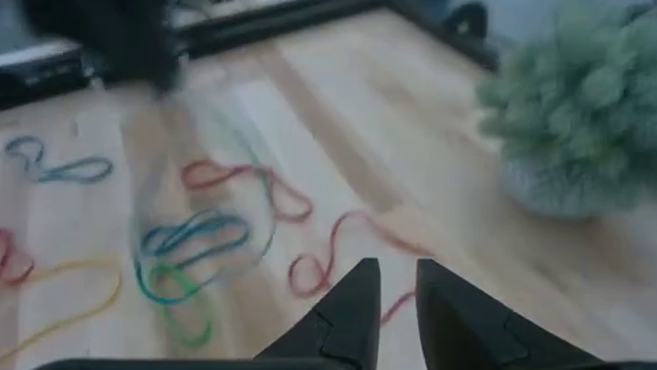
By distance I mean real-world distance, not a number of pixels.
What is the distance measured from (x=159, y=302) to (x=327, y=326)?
10.74 inches

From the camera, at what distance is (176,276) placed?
0.322 meters

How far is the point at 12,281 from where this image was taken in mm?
336

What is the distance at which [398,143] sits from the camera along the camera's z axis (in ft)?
1.347

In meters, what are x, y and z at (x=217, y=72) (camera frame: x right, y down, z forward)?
(-0.139, -0.141, 0.554)

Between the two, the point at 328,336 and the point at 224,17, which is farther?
the point at 224,17

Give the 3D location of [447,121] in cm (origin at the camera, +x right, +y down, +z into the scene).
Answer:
(12.2, -6.5, 43.0)

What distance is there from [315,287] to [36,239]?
244 mm

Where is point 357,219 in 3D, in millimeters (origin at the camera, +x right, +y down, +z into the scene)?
(24, 28, 344)

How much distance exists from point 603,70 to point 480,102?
3.20 inches

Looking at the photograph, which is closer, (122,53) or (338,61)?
(122,53)

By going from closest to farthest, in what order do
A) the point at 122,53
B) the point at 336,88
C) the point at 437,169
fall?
the point at 122,53, the point at 437,169, the point at 336,88

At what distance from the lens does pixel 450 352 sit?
0.077m

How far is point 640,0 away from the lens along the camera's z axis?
8.191 ft

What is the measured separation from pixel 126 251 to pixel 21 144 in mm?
231

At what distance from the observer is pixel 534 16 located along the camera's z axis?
2462 millimetres

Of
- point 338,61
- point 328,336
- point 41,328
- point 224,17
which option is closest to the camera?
point 328,336

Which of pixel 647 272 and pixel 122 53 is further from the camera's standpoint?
pixel 647 272

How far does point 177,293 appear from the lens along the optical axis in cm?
31.1

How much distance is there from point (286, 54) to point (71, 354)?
1.380ft

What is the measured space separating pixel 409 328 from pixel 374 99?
0.279 metres

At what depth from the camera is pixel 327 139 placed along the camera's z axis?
1.403 ft

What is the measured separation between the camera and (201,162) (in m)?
0.421
